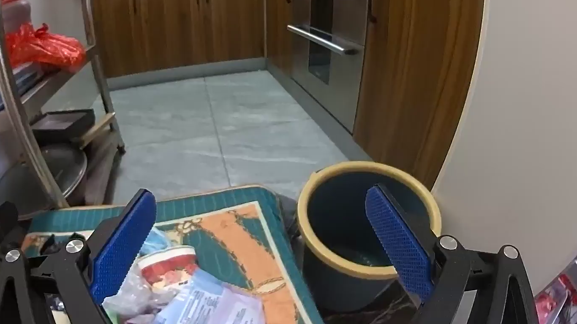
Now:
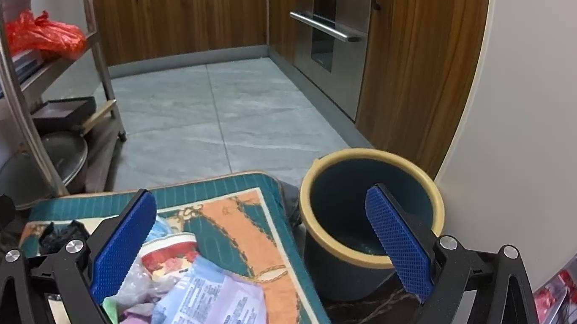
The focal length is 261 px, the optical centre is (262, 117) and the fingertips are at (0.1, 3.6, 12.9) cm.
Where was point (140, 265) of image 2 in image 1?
[141, 277]
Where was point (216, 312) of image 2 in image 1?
[215, 323]
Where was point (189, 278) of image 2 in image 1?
[188, 290]
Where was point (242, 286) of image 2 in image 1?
[241, 298]
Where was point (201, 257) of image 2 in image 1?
[200, 269]
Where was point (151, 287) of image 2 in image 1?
[152, 299]
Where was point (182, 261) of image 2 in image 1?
[181, 274]
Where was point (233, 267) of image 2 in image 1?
[232, 279]
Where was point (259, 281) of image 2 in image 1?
[257, 293]
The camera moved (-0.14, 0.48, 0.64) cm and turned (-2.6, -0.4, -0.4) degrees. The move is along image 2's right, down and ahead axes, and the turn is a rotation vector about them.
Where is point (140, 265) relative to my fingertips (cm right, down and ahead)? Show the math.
In image 1: (141, 277)
Lens distortion: too large to triangulate
Depth ~ 27.1 cm
Right of the camera ~ -15.7 cm
Down from the camera ~ 19.3 cm
From the fingertips = (right, down, depth) - fingertips = (-15.7, 19.3, 27.1) - (0.1, 3.6, 12.9) = (-15.8, 15.7, 14.2) cm
Would the fingertips close on that exact spot? no
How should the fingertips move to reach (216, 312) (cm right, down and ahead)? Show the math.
In image 1: (215, 323)
Lens distortion: too large to triangulate
Depth ~ 22.0 cm
Right of the camera ~ -4.9 cm
Down from the camera ~ 21.1 cm
From the fingertips = (right, down, depth) - fingertips = (-4.9, 21.1, 22.0) - (0.1, 3.6, 12.9) = (-5.0, 17.5, 9.1) cm
Would the fingertips close on that exact spot? no
